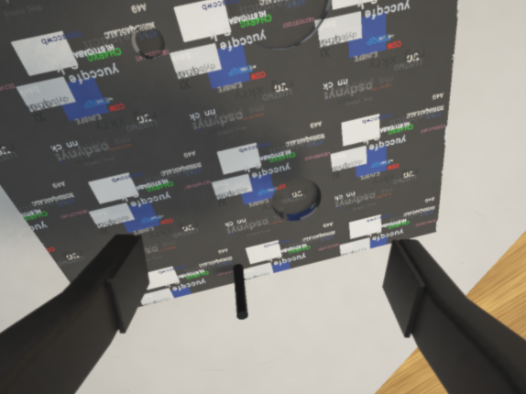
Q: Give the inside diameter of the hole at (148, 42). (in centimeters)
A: 1.1 cm
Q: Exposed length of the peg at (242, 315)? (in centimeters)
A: 2.9 cm
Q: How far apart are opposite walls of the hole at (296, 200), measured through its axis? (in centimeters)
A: 2.3 cm
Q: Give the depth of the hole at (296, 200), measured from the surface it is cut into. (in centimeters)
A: 0.6 cm
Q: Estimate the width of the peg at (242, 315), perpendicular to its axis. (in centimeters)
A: 0.5 cm
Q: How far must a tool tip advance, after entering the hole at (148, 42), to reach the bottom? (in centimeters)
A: 0.5 cm
